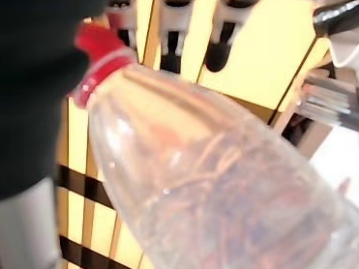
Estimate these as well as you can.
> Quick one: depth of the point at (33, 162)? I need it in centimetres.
6.5cm
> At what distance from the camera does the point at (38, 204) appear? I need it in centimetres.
7.2cm
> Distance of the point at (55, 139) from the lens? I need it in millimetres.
69mm
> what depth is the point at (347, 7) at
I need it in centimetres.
47.3cm
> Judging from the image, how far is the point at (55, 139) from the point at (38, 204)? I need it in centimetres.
1.8cm
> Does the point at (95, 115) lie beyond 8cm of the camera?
yes
